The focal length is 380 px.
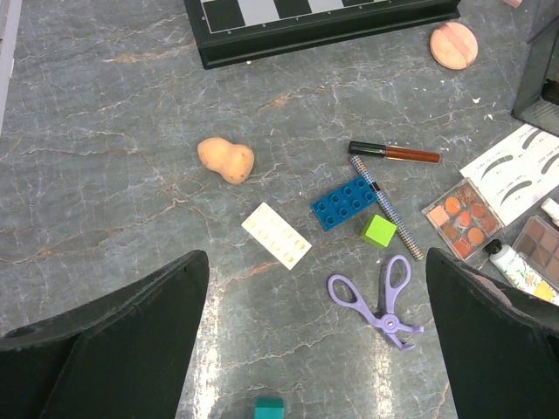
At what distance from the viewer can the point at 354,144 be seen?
0.39 meters

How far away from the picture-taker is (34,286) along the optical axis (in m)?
0.36

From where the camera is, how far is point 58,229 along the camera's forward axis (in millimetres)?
375

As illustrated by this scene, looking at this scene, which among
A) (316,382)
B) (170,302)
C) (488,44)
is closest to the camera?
(170,302)

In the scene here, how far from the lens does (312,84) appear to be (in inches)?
16.32

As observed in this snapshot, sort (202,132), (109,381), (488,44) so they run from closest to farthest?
(109,381)
(202,132)
(488,44)

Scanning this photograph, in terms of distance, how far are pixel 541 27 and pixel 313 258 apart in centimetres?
40.2

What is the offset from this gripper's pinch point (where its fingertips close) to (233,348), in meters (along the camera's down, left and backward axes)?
(0.112, 0.056, -0.211)

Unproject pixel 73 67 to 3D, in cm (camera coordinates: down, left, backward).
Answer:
(-14.5, 20.8, -40.6)

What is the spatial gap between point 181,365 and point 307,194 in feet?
0.93

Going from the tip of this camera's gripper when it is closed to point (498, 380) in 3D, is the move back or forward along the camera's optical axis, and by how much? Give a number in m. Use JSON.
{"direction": "back", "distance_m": 0.064}

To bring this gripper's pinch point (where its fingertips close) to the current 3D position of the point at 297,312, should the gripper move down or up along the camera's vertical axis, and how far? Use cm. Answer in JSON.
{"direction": "down", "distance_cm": 8.2}

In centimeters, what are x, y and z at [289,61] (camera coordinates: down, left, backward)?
(-16.4, -1.2, -41.9)

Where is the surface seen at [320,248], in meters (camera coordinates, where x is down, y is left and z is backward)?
(0.039, -0.043, -0.380)

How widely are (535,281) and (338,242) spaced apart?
0.700 ft

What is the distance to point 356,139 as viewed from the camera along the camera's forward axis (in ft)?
1.33

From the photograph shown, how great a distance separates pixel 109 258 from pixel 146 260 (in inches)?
1.31

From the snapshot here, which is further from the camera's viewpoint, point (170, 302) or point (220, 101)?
point (220, 101)

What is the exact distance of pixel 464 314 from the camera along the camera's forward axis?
0.343 ft

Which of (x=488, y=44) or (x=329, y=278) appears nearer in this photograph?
(x=329, y=278)

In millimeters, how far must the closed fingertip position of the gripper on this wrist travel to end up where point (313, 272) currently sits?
232

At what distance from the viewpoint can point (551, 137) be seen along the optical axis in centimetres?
41.5

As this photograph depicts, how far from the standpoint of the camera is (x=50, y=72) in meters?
0.40

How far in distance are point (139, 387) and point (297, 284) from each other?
0.934ft

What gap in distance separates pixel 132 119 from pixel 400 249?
12.02 inches

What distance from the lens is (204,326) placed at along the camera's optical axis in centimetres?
36.3

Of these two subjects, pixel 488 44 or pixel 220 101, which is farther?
pixel 488 44
